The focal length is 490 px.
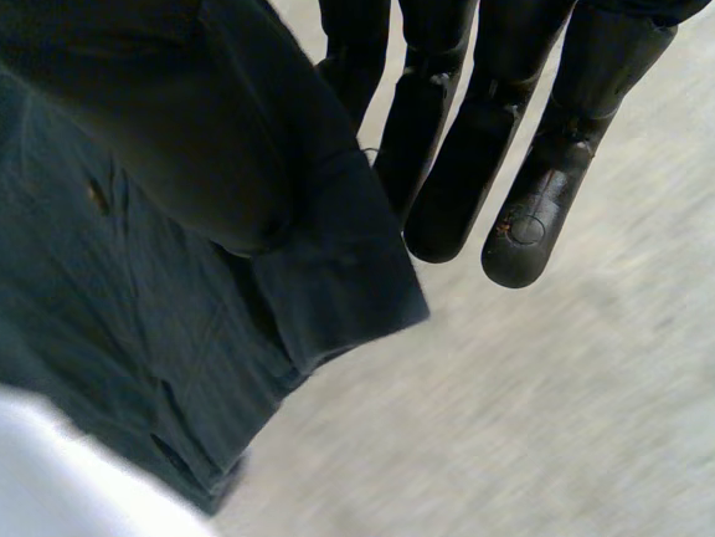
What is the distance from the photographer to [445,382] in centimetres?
59.2

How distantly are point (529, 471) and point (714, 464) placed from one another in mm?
195

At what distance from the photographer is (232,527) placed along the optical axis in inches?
24.05

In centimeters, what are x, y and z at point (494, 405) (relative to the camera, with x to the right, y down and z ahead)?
(16.3, 16.3, 57.7)

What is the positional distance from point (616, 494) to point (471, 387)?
0.637 feet

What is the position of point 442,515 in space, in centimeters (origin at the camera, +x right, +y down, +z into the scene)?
(10.0, 28.9, 56.7)

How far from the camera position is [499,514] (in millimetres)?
555

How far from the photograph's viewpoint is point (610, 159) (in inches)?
23.47

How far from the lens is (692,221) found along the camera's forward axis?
565mm

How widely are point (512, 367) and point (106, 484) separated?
0.481 metres

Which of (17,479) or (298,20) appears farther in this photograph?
(298,20)

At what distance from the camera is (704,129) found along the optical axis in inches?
22.69

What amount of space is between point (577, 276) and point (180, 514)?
0.575 m

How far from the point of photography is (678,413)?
536 millimetres

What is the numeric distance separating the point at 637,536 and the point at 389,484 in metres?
0.278

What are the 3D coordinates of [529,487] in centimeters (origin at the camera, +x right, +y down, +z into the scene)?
(19.8, 25.2, 55.4)

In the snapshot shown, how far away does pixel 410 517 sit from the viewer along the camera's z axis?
1.881ft

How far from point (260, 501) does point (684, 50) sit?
2.521 feet

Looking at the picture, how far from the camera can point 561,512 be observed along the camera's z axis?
54.3cm
